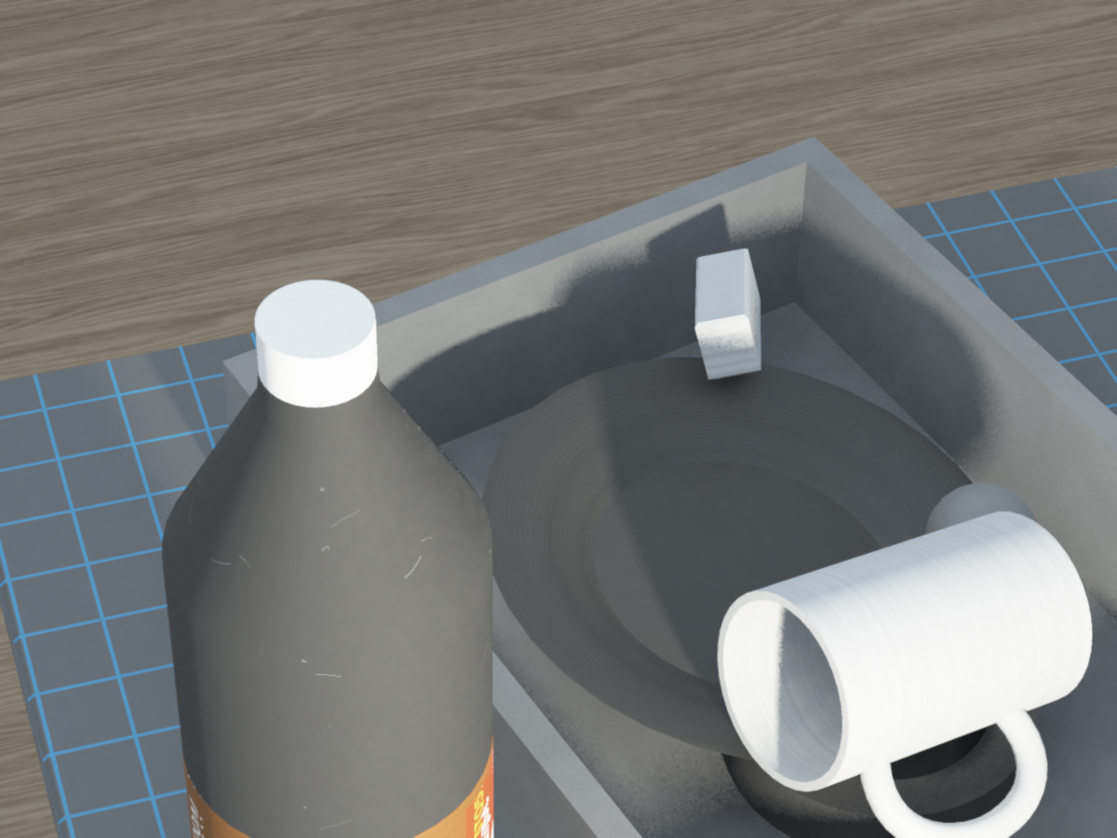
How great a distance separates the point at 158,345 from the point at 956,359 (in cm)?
147.8

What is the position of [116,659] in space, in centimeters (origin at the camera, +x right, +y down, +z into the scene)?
(-15.8, 8.6, 109.8)

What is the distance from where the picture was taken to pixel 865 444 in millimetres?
1123

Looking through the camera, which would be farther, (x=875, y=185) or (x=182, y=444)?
(x=875, y=185)

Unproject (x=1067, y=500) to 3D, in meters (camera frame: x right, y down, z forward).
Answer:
(0.185, 0.030, 1.115)

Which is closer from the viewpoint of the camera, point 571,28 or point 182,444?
point 182,444

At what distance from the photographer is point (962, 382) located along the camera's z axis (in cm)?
115.0

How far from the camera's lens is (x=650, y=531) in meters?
1.08

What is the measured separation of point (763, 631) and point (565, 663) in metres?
0.07

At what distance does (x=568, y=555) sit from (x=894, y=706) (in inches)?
6.03

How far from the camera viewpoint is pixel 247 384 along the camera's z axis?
109.5cm

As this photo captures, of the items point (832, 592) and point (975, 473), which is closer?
point (832, 592)

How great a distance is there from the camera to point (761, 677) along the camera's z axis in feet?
3.29

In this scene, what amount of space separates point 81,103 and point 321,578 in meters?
2.07

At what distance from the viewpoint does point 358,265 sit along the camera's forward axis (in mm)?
2623

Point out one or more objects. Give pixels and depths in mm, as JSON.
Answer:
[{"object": "block", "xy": [728, 314], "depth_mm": 1111}, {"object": "mug", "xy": [909, 663], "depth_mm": 957}]

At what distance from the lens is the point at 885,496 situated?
1110 mm

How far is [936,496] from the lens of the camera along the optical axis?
1109 mm
